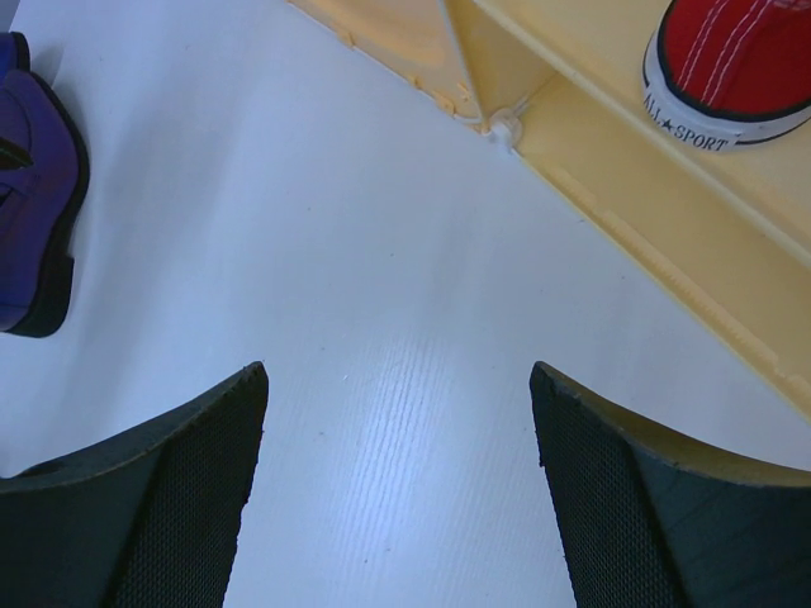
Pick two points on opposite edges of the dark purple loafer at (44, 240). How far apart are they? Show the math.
Actual size ≈ 26.9 cm
Endpoints: (44, 84), (44, 336)
Size in the image = 336 - 84 = 252 px
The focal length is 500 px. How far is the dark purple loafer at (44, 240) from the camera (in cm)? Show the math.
Depth = focal length · actual size / size in the image = 500 · 26.9 / 252 = 53.4 cm
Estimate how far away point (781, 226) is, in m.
0.171
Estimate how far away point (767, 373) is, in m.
0.297
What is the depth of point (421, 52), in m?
0.342
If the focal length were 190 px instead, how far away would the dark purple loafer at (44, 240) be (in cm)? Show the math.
Depth = focal length · actual size / size in the image = 190 · 26.9 / 252 = 20.3 cm
